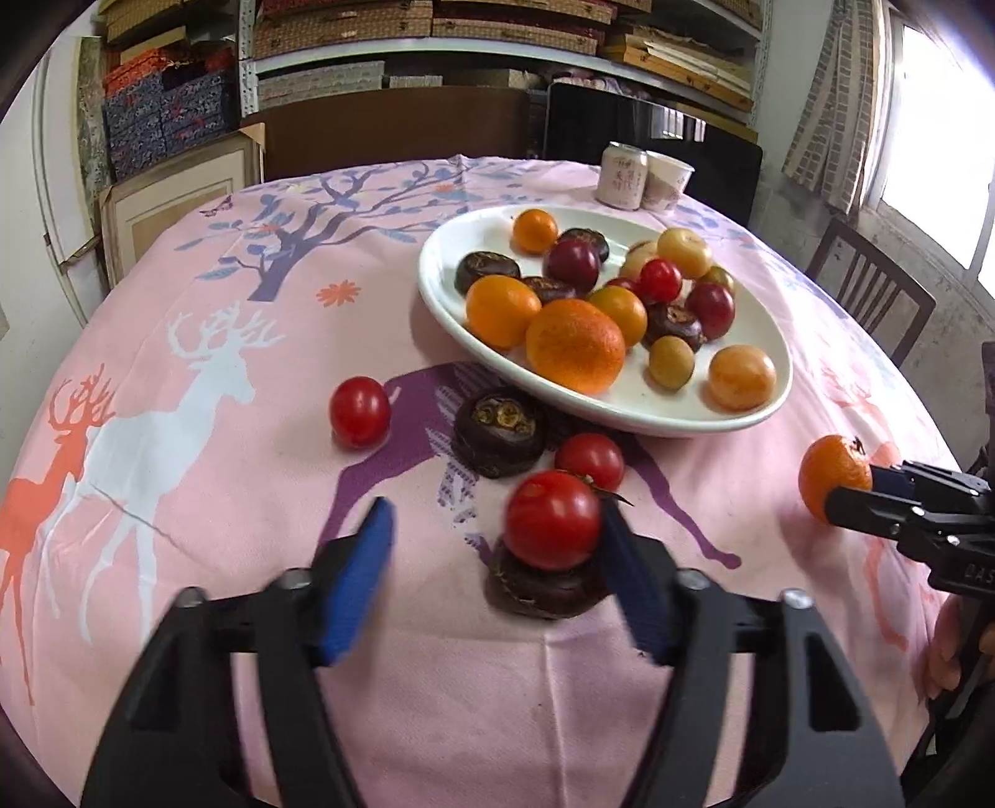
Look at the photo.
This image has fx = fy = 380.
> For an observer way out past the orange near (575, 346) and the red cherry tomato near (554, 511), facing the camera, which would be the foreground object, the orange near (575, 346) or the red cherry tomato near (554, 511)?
The orange
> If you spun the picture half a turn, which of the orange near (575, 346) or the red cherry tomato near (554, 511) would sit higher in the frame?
The red cherry tomato
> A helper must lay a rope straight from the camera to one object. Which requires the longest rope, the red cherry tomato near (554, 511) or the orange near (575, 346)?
The orange
